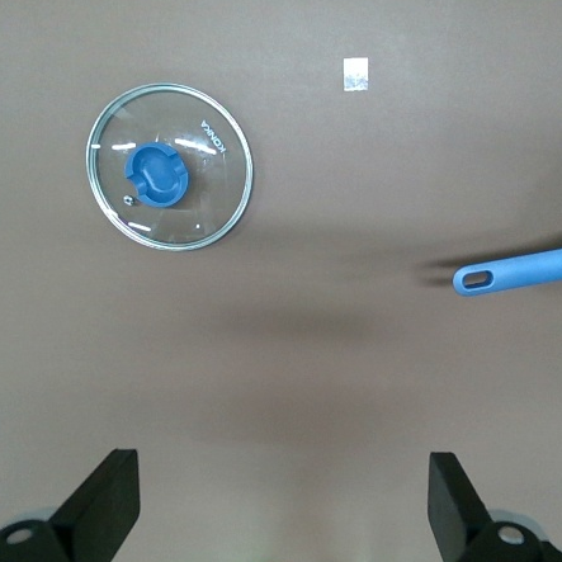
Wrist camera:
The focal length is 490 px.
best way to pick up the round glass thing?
Grip the center knob gently.
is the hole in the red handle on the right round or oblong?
The handle on the right is blue, not red, and its hole is oblong.
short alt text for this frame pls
Gripper above a glass lid and a blue handle
To aim at the lid near (x=168, y=166), must I shift up or down in what my camera sees? Answer in JSON.
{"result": "up"}
Which direction, left or right, aligns the end effector with the lid near (x=168, y=166)? Answer in JSON.
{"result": "left"}
